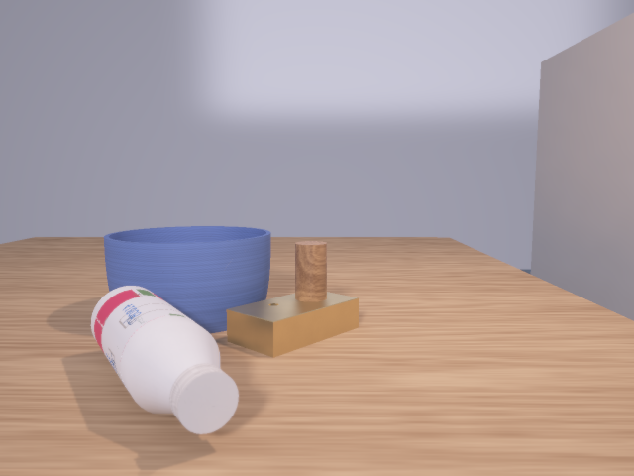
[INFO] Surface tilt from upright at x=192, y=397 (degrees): 0 degrees
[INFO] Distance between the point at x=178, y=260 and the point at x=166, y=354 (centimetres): 16.0 cm
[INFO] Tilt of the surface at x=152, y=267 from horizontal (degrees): 89 degrees
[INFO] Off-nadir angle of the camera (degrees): 83 degrees
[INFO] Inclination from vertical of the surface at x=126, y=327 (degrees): 44 degrees
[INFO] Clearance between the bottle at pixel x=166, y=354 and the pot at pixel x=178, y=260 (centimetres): 2.2 cm
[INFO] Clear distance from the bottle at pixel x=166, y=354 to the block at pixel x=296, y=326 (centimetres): 4.7 cm
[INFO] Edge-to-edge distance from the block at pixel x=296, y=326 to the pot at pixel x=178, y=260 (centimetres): 1.7 cm
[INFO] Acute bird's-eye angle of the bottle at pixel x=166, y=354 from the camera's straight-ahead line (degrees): 33 degrees
